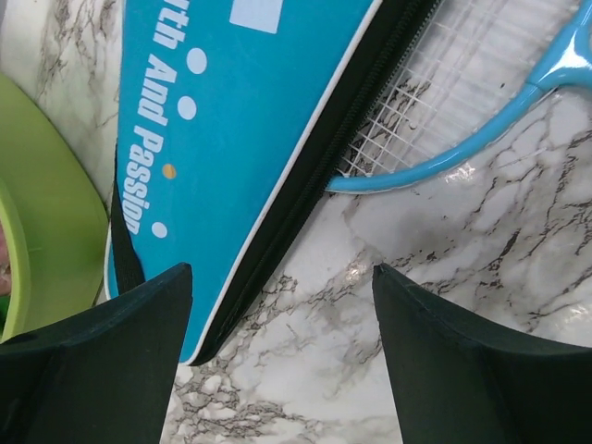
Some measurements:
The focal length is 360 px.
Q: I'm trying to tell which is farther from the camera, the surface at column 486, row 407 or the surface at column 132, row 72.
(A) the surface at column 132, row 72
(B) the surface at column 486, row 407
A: (A) the surface at column 132, row 72
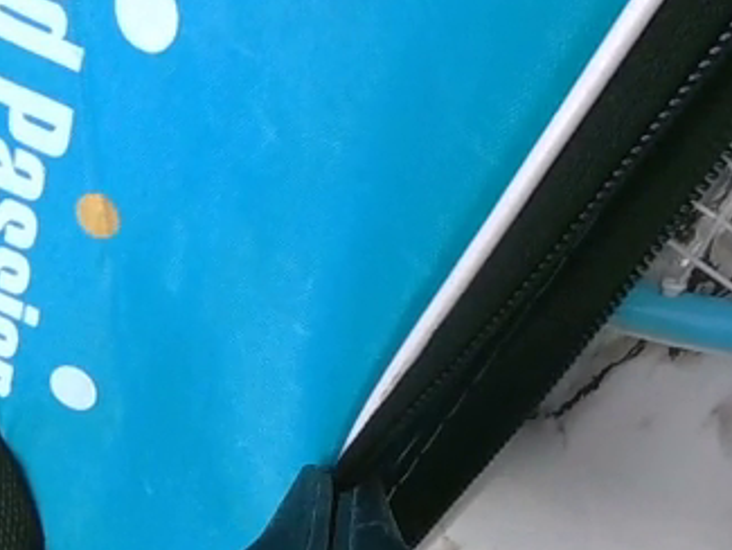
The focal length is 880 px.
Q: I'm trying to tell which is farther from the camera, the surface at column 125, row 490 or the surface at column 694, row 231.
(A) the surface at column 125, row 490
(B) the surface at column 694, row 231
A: (A) the surface at column 125, row 490
